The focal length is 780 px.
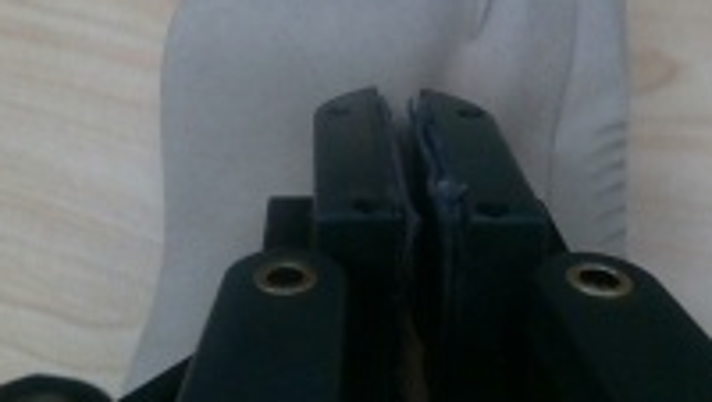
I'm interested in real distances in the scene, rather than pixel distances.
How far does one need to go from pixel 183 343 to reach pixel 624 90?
0.346 ft

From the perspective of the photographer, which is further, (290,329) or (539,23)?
(539,23)

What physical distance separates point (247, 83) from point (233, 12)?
0.016m

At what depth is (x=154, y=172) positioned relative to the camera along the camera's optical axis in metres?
0.195

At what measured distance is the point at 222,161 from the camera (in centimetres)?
16.3

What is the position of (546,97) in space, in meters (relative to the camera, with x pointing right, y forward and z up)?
(0.038, 0.157, 0.021)

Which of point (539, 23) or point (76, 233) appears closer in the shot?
point (539, 23)

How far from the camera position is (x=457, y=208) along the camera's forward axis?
0.084 metres

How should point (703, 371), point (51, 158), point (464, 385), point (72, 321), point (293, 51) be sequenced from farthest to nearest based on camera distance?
point (51, 158) > point (72, 321) > point (293, 51) > point (464, 385) > point (703, 371)

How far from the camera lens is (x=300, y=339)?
0.066m

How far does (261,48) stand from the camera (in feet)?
0.525

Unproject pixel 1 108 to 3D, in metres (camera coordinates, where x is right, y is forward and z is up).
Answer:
(-0.100, 0.212, 0.026)

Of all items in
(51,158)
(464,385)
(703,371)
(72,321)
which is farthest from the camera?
(51,158)

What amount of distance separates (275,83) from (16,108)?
0.309 ft

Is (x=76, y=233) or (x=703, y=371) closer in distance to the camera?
(x=703, y=371)

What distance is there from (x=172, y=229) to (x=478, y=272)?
0.101 metres

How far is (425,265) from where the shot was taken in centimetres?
9.1

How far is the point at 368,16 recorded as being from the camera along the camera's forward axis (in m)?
0.156

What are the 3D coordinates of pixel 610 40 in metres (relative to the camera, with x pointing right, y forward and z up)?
(0.054, 0.163, 0.034)

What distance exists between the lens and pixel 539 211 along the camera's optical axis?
8.1cm

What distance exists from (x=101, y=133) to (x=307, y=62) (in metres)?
0.075

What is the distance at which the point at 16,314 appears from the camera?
0.181 m

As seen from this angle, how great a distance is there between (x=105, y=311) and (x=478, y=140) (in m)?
0.115
